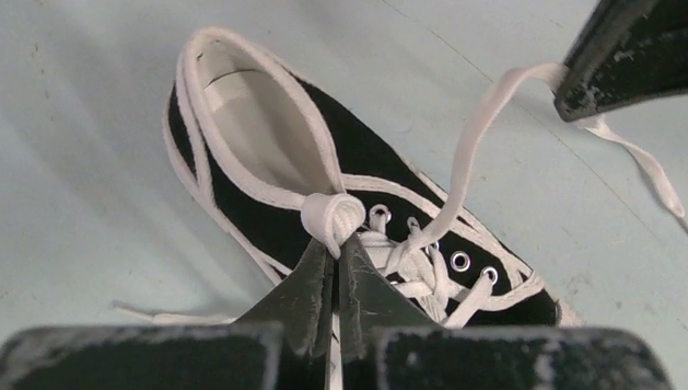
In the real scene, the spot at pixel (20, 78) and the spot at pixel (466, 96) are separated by 26 cm, point to point.
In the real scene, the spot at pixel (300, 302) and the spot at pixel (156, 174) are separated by 19 cm, point to point.
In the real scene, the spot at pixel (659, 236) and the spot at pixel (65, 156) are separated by 33 cm, point to point.
